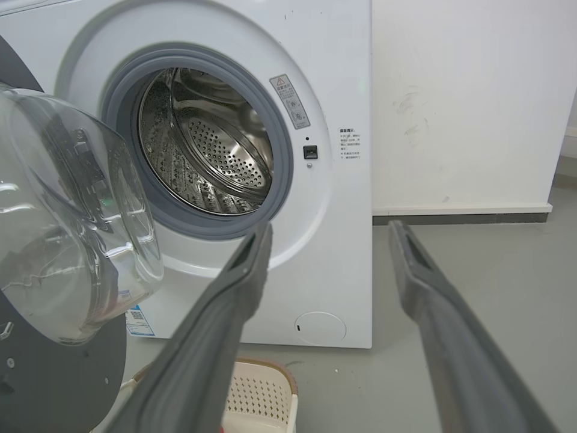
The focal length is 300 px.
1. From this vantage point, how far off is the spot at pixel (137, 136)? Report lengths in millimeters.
602
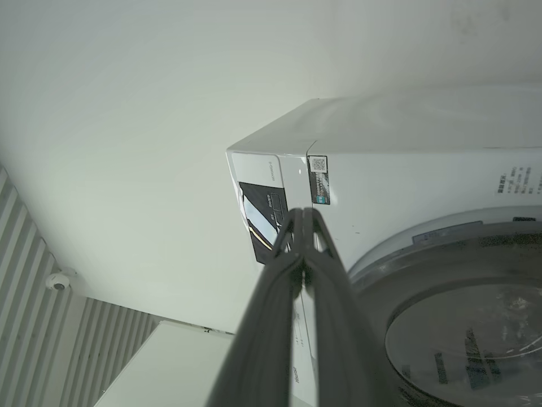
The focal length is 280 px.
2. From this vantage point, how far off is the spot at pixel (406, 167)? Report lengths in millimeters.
303
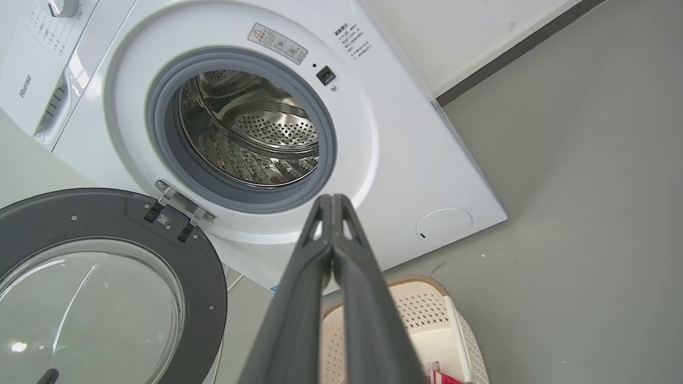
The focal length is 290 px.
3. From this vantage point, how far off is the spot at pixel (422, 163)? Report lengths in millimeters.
511
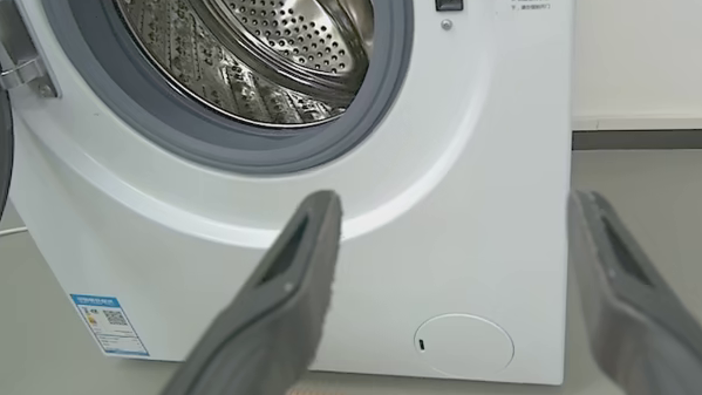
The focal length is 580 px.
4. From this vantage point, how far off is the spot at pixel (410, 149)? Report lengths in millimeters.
541
